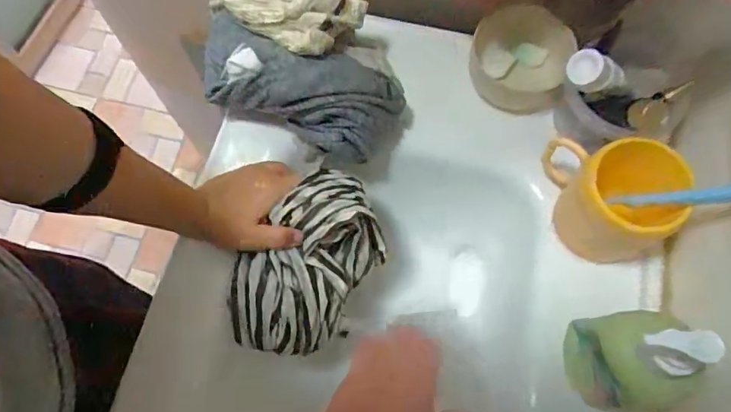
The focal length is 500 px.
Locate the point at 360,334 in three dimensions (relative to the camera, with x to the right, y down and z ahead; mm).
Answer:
(-5, 122, 474)

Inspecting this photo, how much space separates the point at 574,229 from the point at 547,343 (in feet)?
0.421

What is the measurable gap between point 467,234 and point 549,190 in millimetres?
106

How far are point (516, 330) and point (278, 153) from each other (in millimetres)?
336

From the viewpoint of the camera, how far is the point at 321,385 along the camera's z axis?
55.2 cm

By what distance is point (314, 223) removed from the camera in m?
0.463

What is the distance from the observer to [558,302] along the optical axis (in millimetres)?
539

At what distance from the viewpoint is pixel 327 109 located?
0.482 metres

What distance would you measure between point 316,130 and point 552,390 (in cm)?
36.8

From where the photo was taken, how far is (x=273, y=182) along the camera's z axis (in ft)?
1.591

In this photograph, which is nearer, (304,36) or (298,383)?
(304,36)

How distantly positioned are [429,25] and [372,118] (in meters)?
0.184

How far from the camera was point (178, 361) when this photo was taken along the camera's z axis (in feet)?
1.727

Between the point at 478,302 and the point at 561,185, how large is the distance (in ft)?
0.550

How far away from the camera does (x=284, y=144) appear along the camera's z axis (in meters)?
0.573

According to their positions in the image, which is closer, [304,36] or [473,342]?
[304,36]

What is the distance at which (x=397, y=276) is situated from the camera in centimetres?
61.4

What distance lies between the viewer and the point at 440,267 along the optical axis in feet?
1.965

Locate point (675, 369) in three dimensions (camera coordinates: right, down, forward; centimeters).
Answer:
(20.0, 10.5, 32.7)

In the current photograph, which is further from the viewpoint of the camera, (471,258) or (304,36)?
(471,258)

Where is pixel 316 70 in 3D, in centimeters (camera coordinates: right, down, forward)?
(-4.6, -12.8, 47.2)
